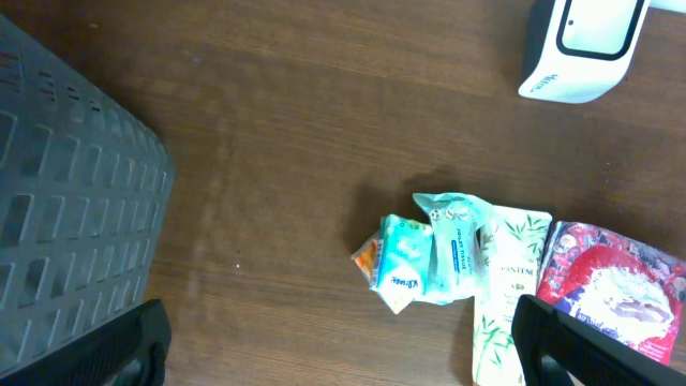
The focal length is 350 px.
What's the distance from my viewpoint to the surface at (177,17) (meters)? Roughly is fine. about 0.41 m
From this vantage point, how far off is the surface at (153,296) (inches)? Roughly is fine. about 15 in
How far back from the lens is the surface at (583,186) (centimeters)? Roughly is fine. about 40 cm
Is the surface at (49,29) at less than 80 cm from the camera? yes
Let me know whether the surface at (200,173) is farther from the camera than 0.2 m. yes
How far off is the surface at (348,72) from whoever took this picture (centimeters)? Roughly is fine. about 40 cm
